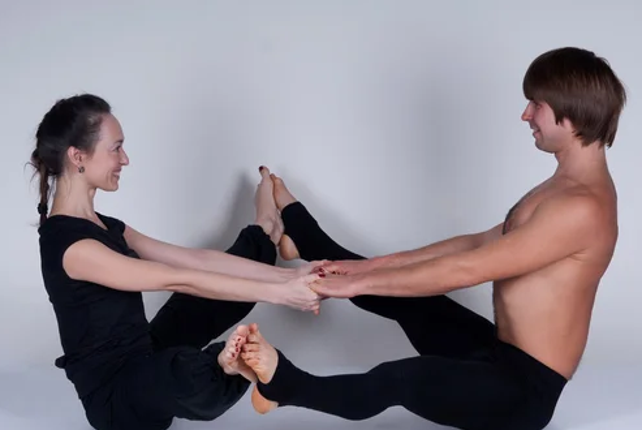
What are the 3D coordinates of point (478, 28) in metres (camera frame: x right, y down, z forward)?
(0.67, -0.80, 4.80)

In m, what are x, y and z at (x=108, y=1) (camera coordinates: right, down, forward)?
(-0.92, -0.92, 4.82)

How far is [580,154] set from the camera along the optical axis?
11.4 feet

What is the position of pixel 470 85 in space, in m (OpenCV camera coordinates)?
(0.64, -0.55, 4.79)

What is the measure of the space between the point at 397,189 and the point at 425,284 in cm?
143

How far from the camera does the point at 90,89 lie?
481 centimetres

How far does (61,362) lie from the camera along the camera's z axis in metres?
3.58

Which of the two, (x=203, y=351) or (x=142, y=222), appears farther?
(x=142, y=222)

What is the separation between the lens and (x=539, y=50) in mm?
4810

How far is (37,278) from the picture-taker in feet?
16.1

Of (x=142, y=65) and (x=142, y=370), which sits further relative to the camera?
(x=142, y=65)

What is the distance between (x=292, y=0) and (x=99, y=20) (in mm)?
835

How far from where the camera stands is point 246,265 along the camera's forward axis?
4166mm

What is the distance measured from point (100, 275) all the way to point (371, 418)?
3.49ft

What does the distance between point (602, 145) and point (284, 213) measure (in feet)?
4.72

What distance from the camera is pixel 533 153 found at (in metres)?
4.83

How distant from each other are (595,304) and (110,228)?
2.25 meters

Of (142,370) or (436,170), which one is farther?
(436,170)

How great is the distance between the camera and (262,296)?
3.62 m

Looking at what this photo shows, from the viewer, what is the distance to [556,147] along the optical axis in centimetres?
351

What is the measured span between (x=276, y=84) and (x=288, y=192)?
1.73 feet
